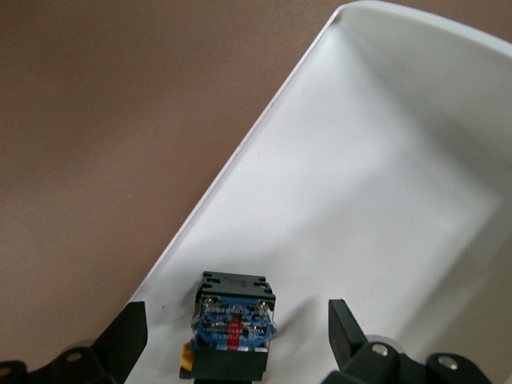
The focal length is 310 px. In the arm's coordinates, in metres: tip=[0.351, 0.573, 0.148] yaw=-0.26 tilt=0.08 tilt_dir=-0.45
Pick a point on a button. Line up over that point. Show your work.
Button: pixel (231, 327)
Spot straight below the gripper: (237, 305)
Offset right in the picture ≈ -0.003 m
Offset up in the picture ≈ 0.007 m (measured in the arm's xy plane; from this camera angle, the point appears below the landing spot)
Picture right, in the arm's axes = (cos(yaw), sin(yaw)) = (cos(-0.26), sin(-0.26)) = (0.966, -0.257)
Picture up, in the arm's axes = (-sin(yaw), cos(yaw)) = (0.257, 0.966)
Move = offset right × picture right + offset up × picture up = -0.003 × (0.966, -0.257) + 0.007 × (0.257, 0.966) = (-0.001, 0.008) m
Target = tip + move = (0.351, 0.573) + (-0.001, 0.008) = (0.350, 0.581) m
Length of the move = √((-0.001)² + 0.008²) = 0.008 m
Lined up before the move (within 0.02 m)? 0.008 < 0.02, so yes
